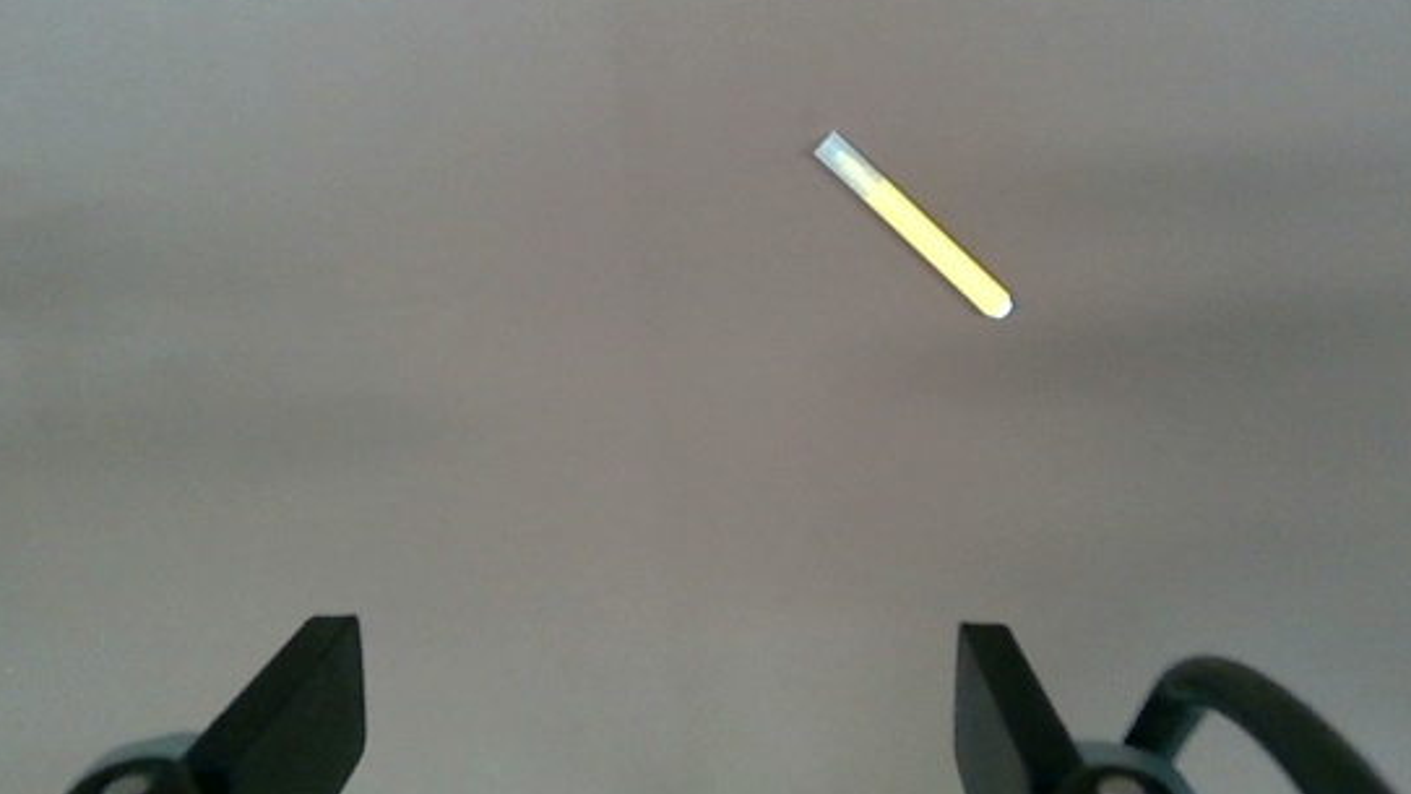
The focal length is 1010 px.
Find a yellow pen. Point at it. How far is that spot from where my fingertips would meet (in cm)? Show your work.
Where the fingertips would meet: at (669, 644), depth ≈ 16.4 cm
Yellow pen: at (917, 227), depth ≈ 51.5 cm
Ahead = object depth − fingertip depth = 51.5 − 16.4 = 35.1 cm
Right of the fingertips ≈ 10.4 cm
Down from the fingertips ≈ -8.5 cm
Distance = √(ahead² + right² + down²) = √(35.1² + 10.4² + (-8.5)²) = 37.6 cm
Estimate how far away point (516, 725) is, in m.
0.62
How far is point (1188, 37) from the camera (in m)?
0.49
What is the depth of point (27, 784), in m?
0.65
